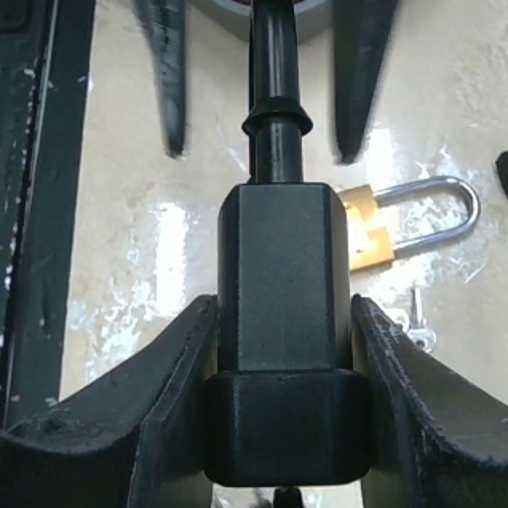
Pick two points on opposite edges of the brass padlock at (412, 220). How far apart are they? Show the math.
Real span ≈ 5.0 cm
Endpoints: (407, 183), (417, 251)
Apparent span = √((417 - 407)² + (251 - 183)²) = 69 px
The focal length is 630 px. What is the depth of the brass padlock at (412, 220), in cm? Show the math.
Distance = focal length × real span / apparent span = 630 × 5.0 / 69 = 45.7 cm
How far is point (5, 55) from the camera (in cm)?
49.9
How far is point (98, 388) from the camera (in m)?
0.090
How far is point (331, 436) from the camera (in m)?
0.094
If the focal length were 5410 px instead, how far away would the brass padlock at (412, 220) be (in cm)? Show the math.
Distance = focal length × real span / apparent span = 5410 × 5.0 / 69 = 392.0 cm
